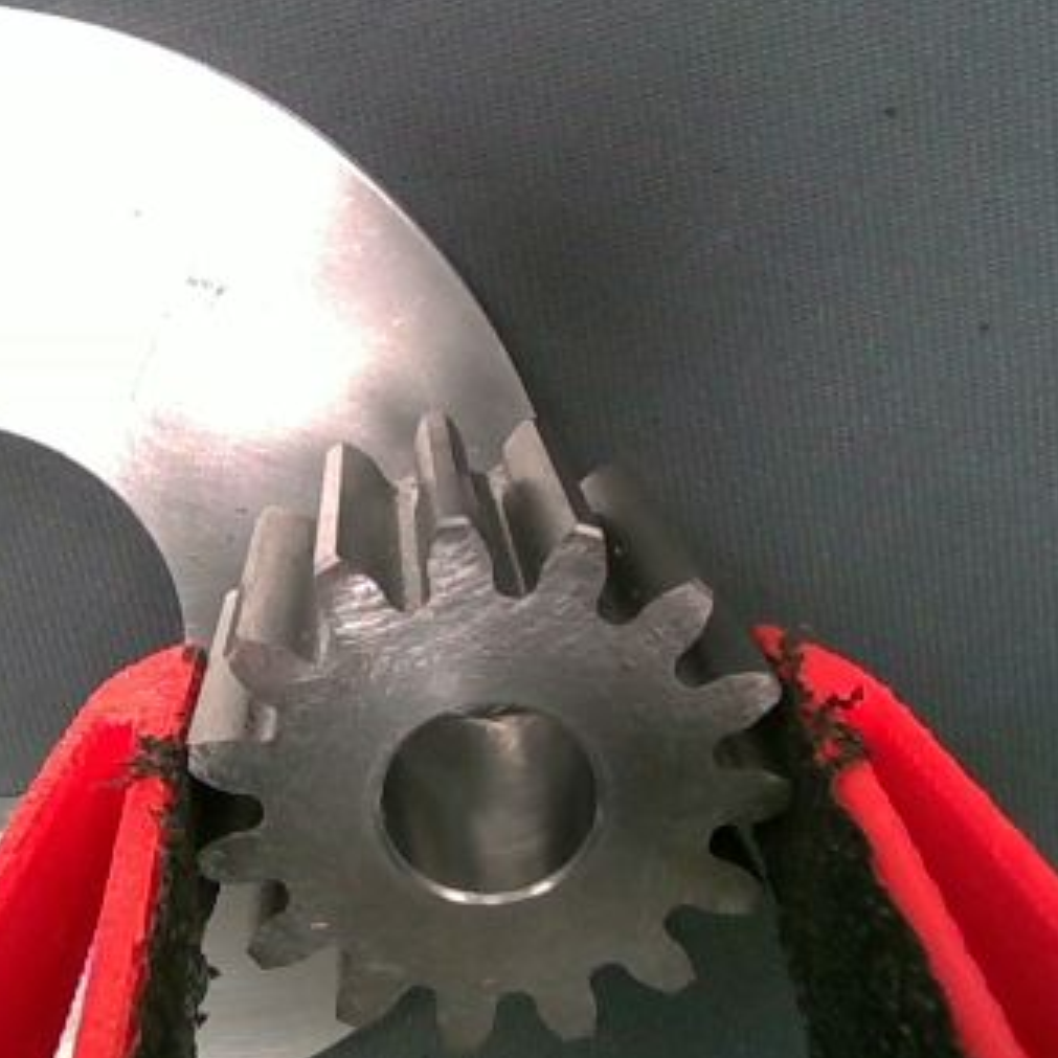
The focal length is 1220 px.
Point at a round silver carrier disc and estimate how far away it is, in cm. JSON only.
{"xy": [70, 243], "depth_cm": 12.3}
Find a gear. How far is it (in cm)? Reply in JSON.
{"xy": [491, 777], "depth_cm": 9.1}
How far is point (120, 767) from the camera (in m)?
0.081
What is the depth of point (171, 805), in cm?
7.8
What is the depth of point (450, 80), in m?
0.125
